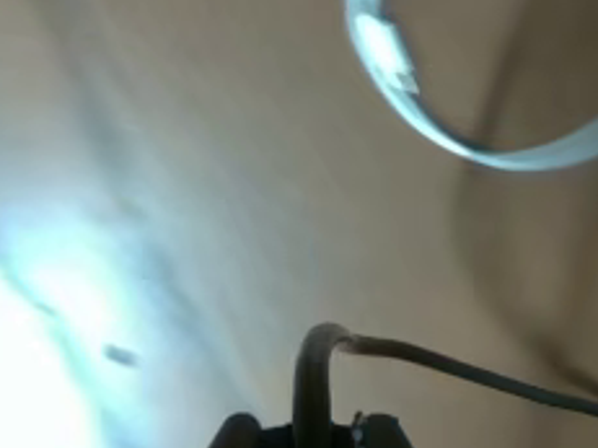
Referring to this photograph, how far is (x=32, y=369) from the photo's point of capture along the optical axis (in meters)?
0.285

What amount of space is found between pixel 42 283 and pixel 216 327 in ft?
0.194

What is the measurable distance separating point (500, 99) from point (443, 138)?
2.3 cm

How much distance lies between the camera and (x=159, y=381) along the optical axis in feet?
0.937

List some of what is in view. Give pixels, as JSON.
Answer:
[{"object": "looped white cable", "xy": [374, 40]}, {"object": "thin black cable", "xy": [314, 379]}]

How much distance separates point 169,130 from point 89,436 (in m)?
0.106

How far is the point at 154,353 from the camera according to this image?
0.932 feet

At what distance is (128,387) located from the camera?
0.286 m

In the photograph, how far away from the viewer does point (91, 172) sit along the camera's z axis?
276 mm

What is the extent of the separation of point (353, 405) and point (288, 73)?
0.112 meters

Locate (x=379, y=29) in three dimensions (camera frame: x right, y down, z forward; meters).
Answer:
(0.026, -0.063, 0.269)

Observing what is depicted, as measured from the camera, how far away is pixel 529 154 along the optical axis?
274 millimetres

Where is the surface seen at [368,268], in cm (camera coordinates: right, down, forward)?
(2.3, 1.4, 28.0)

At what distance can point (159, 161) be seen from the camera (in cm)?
27.6

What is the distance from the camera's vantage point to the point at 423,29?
0.884ft
